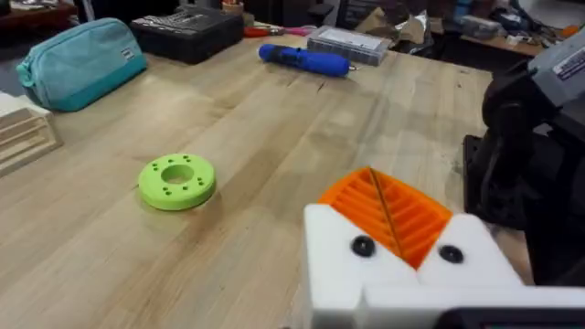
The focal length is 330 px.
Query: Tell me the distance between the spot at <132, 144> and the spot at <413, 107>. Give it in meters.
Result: 0.500 m.
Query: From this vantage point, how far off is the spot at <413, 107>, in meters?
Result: 0.645 m.
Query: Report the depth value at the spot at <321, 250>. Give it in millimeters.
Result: 110 mm.
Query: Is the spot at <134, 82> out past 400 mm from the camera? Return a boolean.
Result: True
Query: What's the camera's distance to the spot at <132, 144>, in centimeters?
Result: 47.0 cm.
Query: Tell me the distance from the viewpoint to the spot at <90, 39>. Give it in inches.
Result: 21.7 in.
